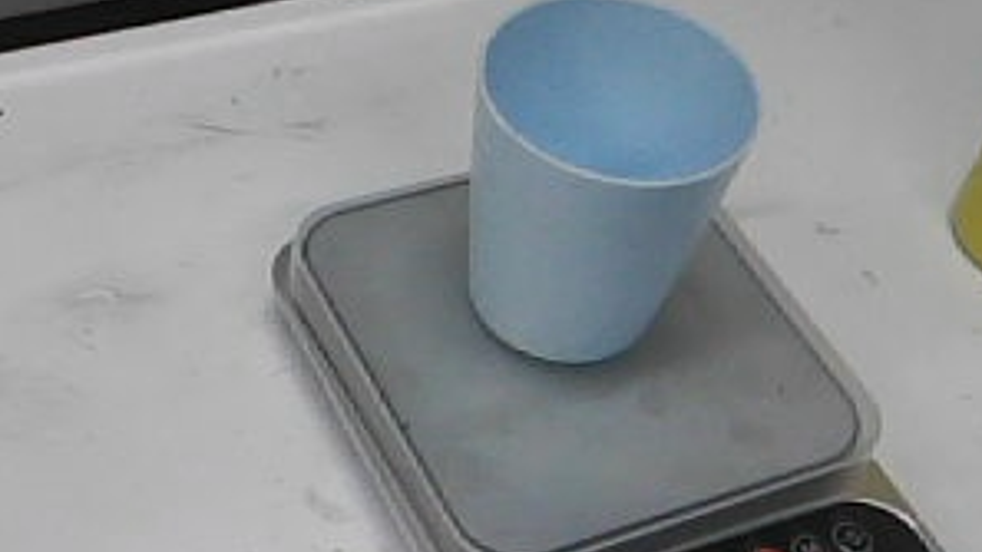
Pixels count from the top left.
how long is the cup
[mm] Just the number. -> 100
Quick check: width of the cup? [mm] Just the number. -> 68
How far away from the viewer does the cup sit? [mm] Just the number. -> 461
